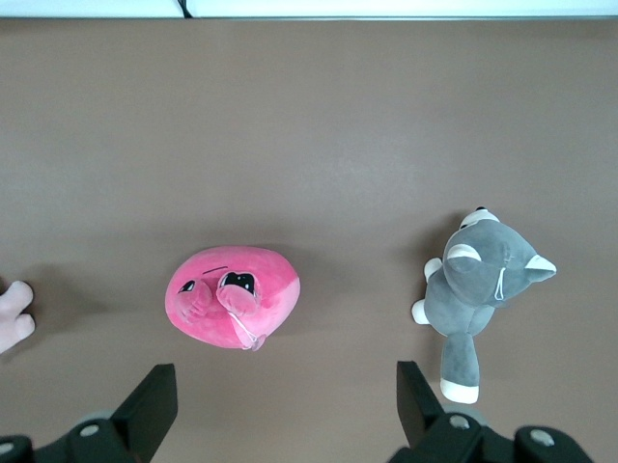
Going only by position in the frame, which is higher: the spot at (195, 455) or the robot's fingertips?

The robot's fingertips.

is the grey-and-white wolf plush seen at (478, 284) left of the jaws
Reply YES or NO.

NO.

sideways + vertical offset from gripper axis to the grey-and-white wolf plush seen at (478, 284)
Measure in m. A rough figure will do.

Right: 0.23 m, then down: 0.04 m.

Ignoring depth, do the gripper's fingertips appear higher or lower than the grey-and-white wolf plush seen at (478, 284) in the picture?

Lower.

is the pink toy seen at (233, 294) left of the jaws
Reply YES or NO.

YES.

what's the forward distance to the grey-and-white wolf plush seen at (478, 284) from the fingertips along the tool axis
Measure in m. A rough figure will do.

0.31 m.

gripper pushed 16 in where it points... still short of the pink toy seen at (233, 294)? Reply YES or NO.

NO.

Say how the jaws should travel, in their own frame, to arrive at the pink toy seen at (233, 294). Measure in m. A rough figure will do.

Left: 0.08 m, then down: 0.04 m, then forward: 0.26 m.

